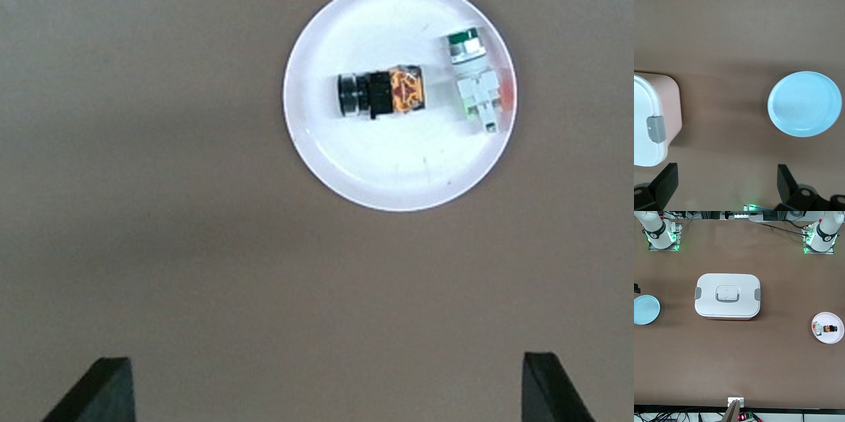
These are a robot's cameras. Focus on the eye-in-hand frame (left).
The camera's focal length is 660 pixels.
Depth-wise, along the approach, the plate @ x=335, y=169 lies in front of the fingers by three hundred eighty-two millimetres.
